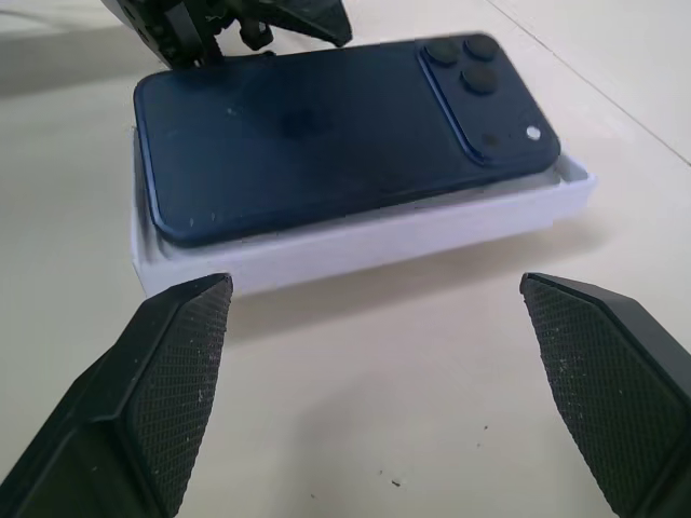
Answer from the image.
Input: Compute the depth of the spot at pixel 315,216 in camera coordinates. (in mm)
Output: 146 millimetres
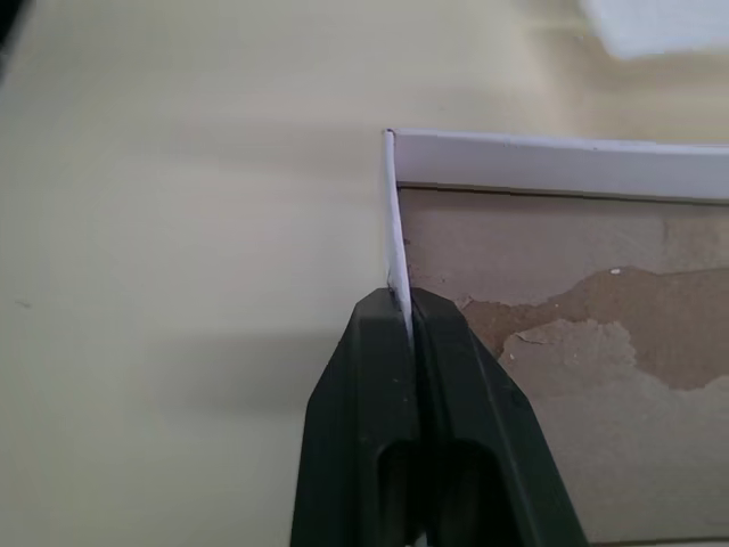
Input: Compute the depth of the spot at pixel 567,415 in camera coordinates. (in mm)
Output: 100 millimetres
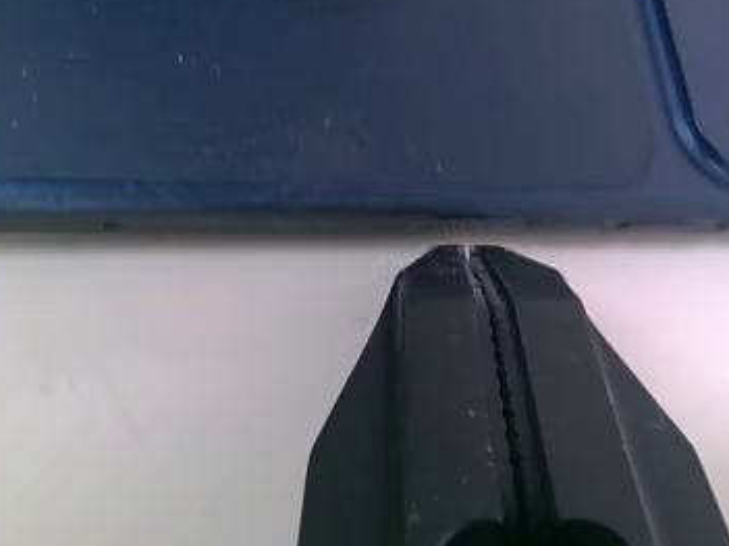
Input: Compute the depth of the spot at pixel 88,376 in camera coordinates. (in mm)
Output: 96 millimetres
